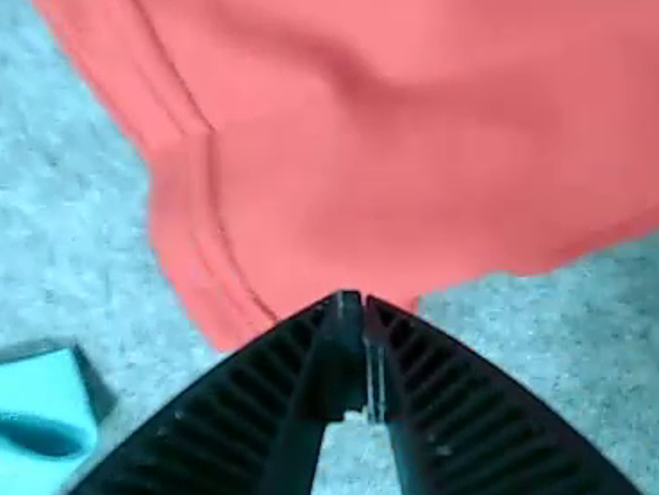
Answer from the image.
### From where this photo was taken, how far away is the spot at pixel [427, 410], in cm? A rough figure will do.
10 cm

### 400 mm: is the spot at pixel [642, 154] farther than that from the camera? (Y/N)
N

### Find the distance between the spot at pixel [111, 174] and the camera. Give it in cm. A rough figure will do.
21 cm

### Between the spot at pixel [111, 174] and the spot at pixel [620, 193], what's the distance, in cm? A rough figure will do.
13 cm

